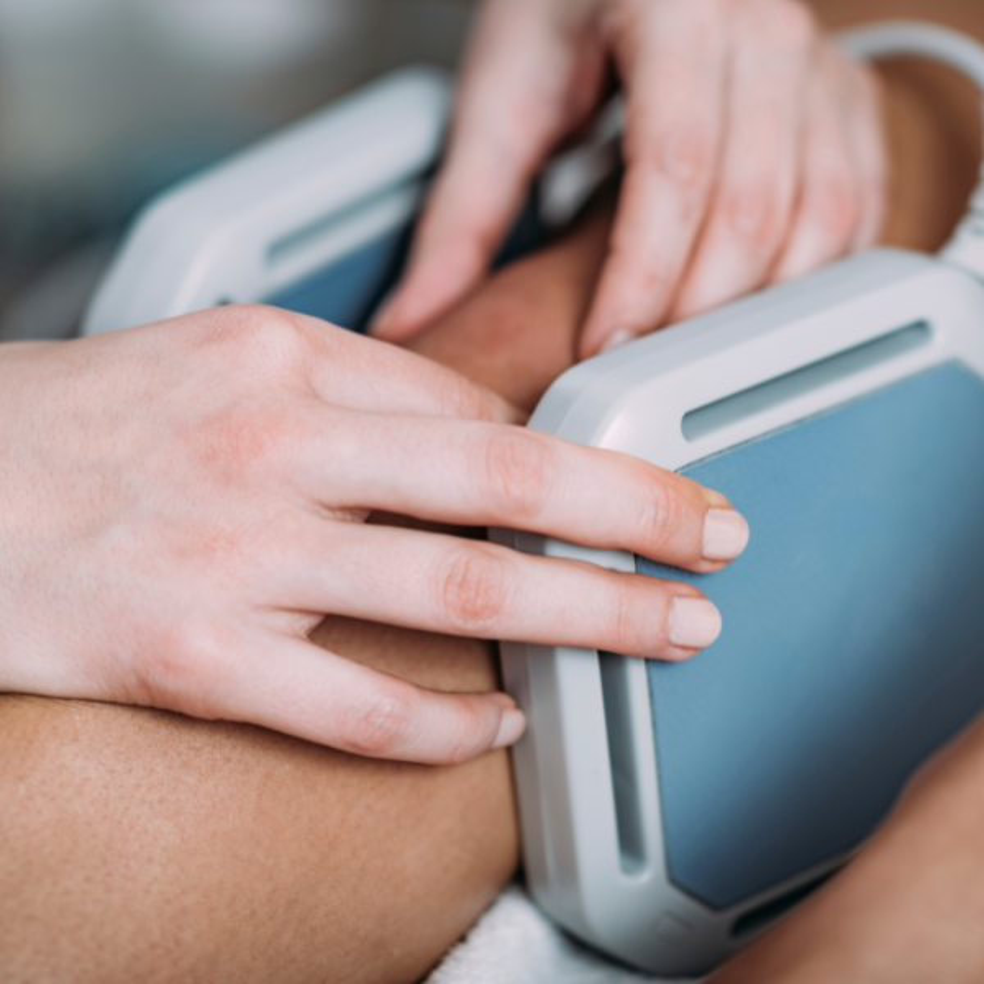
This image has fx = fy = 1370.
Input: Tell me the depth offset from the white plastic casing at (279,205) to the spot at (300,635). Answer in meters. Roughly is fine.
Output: approximately -0.09 m
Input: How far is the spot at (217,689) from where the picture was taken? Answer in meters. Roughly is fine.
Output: approximately 0.24 m
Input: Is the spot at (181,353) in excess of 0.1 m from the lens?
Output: yes
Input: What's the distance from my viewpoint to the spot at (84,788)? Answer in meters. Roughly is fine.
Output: approximately 0.24 m
